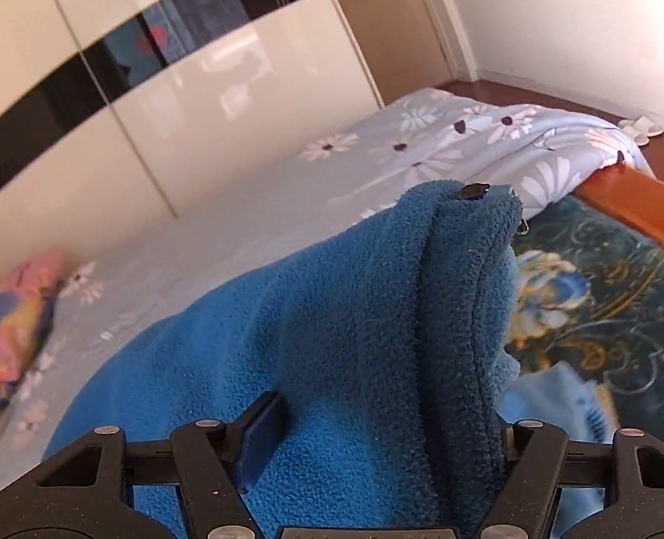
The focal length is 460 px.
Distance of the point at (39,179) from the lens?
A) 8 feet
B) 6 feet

B

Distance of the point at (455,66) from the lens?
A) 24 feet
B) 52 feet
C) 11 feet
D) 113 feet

C

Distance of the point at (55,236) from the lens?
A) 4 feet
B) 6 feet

B

